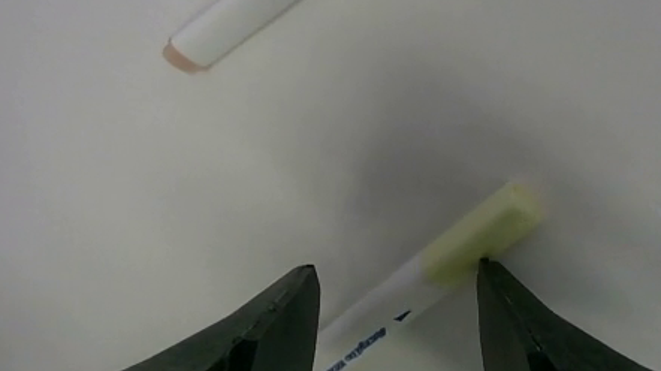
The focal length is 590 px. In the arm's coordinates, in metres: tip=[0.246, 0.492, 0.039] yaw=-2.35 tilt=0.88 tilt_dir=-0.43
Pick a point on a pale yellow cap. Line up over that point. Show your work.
Pale yellow cap: at (507, 217)
Going straight down, the gripper lands at: (414, 269)
Gap right in the picture: about 0.026 m
Gap up in the picture: about 0.015 m
Picture right, in the arm's axes = (cos(yaw), sin(yaw)) = (cos(-2.35), sin(-2.35)) = (-0.703, -0.711)
Picture up, in the arm's axes = (-sin(yaw), cos(yaw)) = (0.711, -0.703)
Move = gap right * picture right + gap up * picture up = 0.026 * (-0.703, -0.711) + 0.015 * (0.711, -0.703) = (-0.008, -0.029) m
Target = tip + move = (0.246, 0.492) + (-0.008, -0.029) = (0.238, 0.463) m
Length of the move = sqrt((-0.008)^2 + (-0.029)^2) = 0.030 m
Lined up already (within 0.02 m)? 0.030 >= 0.02, so no
